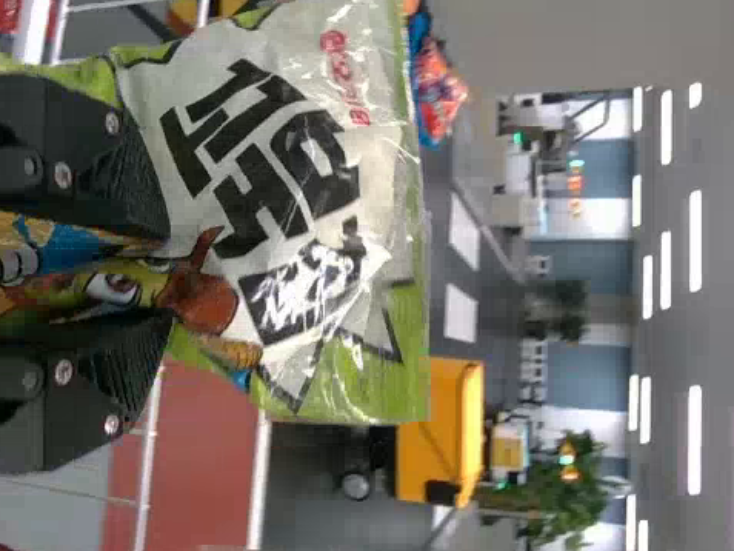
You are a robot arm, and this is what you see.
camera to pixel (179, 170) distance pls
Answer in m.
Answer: 0.16
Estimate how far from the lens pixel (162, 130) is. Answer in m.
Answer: 0.16
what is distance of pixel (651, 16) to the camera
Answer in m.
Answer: 1.62
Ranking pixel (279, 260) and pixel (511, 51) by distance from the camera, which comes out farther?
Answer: pixel (511, 51)
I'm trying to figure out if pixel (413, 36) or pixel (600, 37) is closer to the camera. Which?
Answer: pixel (413, 36)
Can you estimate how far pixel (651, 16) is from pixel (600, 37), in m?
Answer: 0.15
